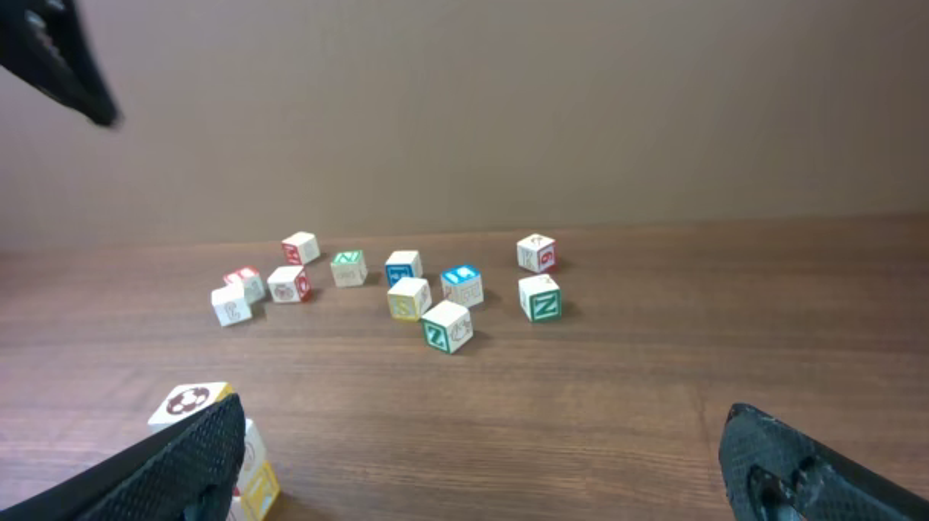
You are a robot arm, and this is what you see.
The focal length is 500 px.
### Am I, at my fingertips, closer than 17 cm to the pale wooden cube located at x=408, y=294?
no

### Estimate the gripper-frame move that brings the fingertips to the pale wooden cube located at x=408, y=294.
7.3 cm left / 16.4 cm down / 33.1 cm forward

